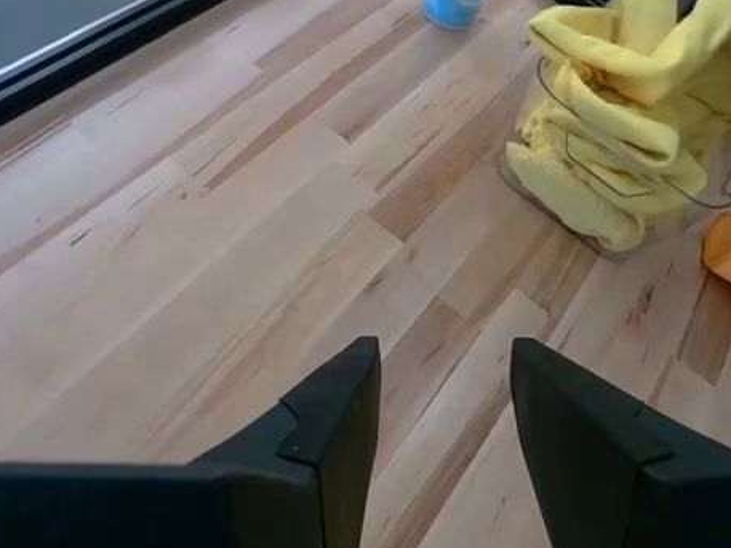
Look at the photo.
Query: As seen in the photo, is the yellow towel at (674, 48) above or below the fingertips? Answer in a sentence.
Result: In the photo, the yellow towel at (674, 48) is above the fingertips.
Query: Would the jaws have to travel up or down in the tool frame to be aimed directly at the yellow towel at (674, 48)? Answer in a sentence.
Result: Shift up.
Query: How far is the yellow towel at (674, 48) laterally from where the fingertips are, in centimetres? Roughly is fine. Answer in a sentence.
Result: It's 18cm right.
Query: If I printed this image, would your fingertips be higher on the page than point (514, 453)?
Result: Yes.
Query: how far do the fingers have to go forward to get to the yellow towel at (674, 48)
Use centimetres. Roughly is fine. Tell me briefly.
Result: 29cm or so.
